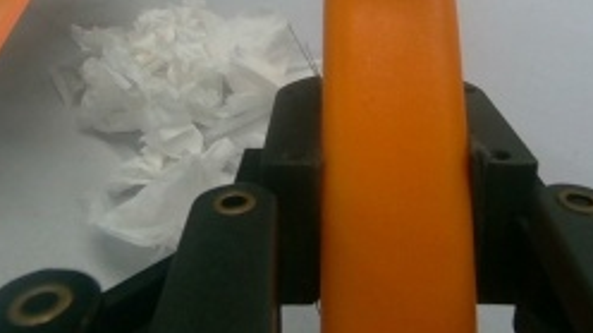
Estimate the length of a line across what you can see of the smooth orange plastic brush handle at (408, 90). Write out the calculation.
True size: about 2.3 cm
Endpoints: (323, 93), (462, 89)
Size in the image = sqrt((462 - 323)^2 + (93 - 89)^2) = 139 px
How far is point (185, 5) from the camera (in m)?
0.281
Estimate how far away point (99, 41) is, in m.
0.254
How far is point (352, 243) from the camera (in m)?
0.076
